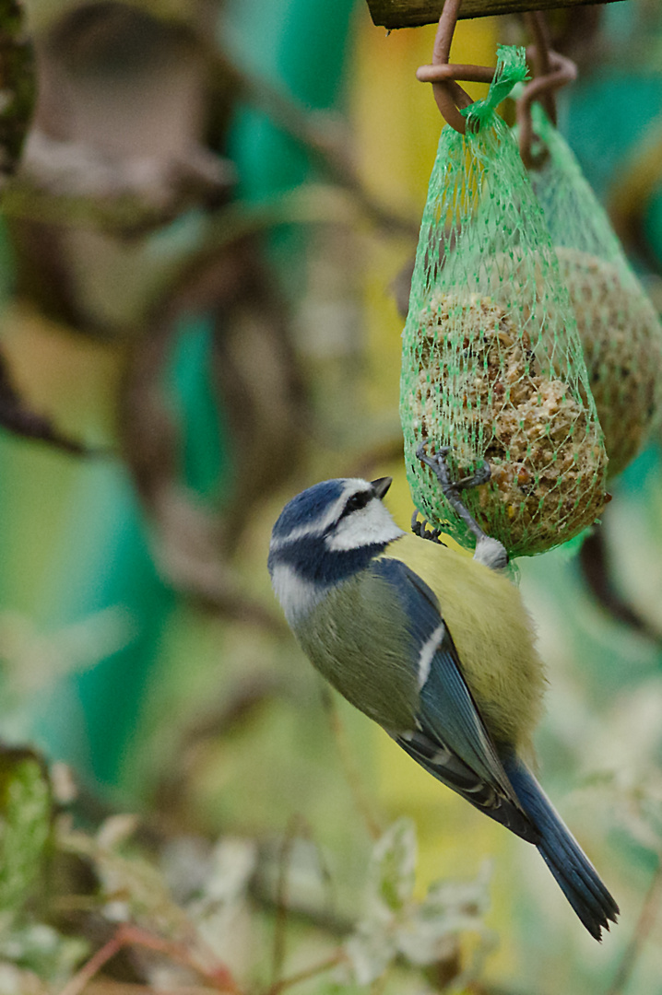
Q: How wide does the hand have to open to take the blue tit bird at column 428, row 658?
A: About 4.2 centimetres
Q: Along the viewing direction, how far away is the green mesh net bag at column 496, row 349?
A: About 28.5 centimetres
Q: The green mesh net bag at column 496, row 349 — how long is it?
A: About 10.3 centimetres
